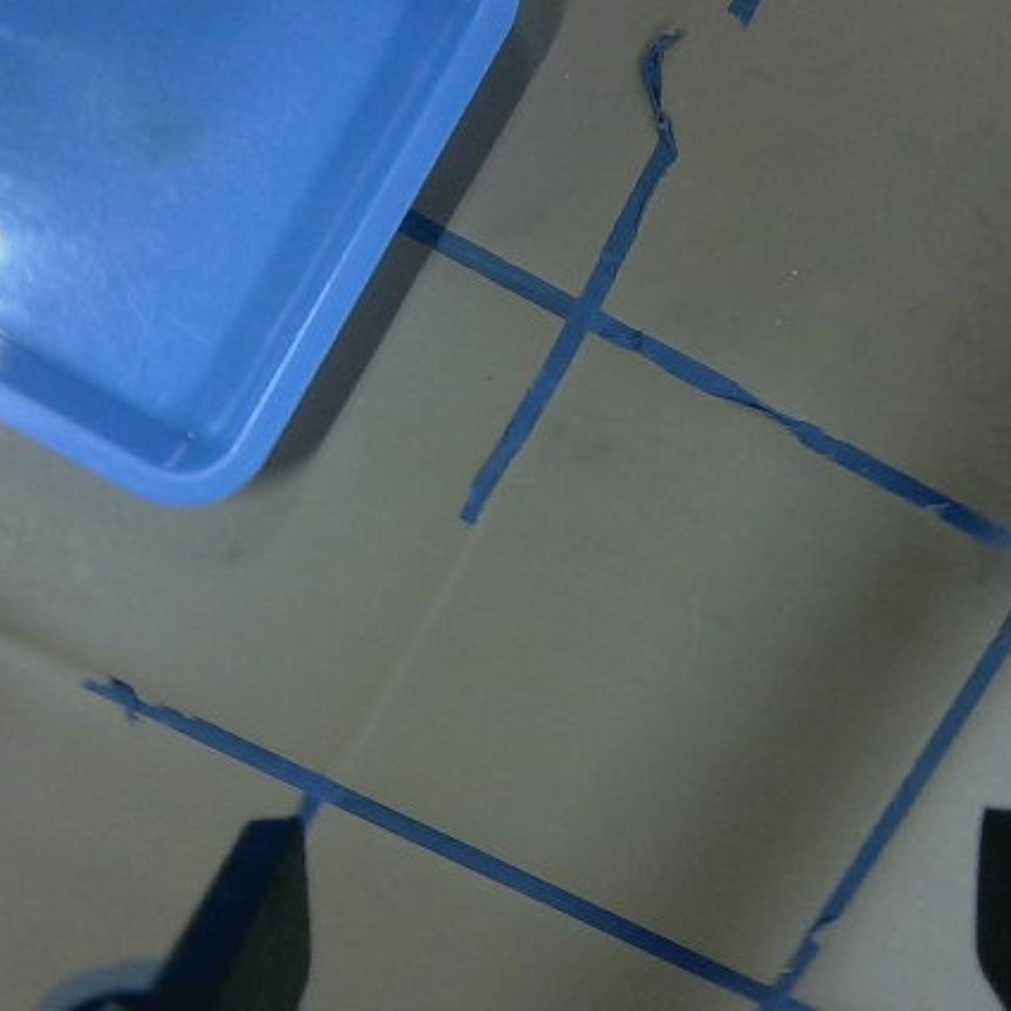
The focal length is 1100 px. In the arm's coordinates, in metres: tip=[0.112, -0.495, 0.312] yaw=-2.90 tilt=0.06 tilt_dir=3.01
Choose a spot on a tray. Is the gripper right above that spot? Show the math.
Tray: at (124, 120)
Going straight down, the gripper lands at: (544, 491)
Offset right in the picture ≈ -0.165 m
Offset up in the picture ≈ 0.157 m
Picture right, in the arm's axes = (cos(yaw), sin(yaw)) = (cos(-2.90), sin(-2.90)) = (-0.971, -0.239)
Picture up, in the arm's axes = (-sin(yaw), cos(yaw)) = (0.239, -0.971)
Move = offset right * picture right + offset up * picture up = -0.165 * (-0.971, -0.239) + 0.157 * (0.239, -0.971) = (0.198, -0.113) m
Goal = tip + move = (0.112, -0.495) + (0.198, -0.113) = (0.310, -0.608) m
Distance to move = sqrt(0.198^2 + (-0.113)^2) = 0.228 m
Lined up (within 0.02 m)? 0.228 >= 0.02, so no
